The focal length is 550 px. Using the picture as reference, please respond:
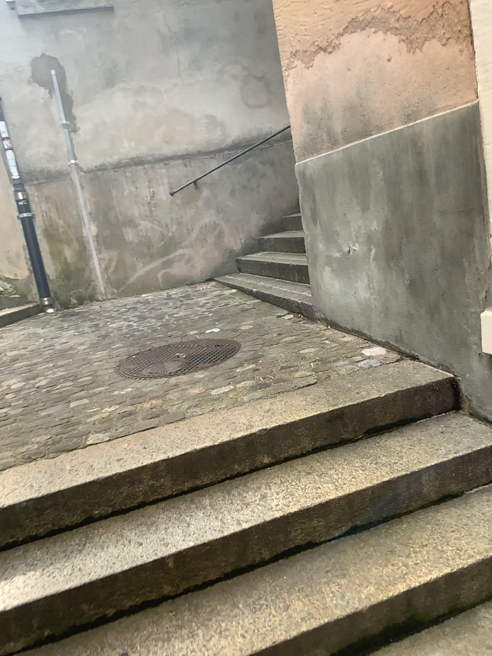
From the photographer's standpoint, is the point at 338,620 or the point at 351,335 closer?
the point at 338,620

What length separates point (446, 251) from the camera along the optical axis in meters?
2.13

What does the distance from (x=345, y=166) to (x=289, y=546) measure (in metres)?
1.81

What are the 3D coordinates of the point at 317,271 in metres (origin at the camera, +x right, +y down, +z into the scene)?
(0.44, -0.30, 3.31)

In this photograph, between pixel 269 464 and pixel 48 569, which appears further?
pixel 269 464

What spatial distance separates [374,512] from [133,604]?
0.83 metres

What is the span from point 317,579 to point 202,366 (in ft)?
4.68

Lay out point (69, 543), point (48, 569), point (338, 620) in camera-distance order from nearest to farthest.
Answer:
point (338, 620) < point (48, 569) < point (69, 543)

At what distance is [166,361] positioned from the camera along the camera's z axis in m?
3.10

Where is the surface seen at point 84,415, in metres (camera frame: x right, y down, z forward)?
(-0.72, 0.42, 2.46)

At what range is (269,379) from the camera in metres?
2.54

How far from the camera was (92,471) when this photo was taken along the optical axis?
6.28 ft

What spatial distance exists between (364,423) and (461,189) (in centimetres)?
95

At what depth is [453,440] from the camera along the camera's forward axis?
2035mm

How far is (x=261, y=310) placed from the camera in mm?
4008

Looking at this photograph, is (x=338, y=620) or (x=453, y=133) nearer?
(x=338, y=620)

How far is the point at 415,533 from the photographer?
1788 mm

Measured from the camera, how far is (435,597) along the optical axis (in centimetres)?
161

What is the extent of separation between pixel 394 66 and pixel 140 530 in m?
1.98

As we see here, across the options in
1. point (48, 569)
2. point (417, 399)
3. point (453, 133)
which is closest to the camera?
point (48, 569)

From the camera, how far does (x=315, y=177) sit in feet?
9.92

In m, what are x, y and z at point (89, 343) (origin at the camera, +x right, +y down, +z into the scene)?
(-1.11, 0.16, 3.90)

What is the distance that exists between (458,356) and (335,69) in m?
1.47
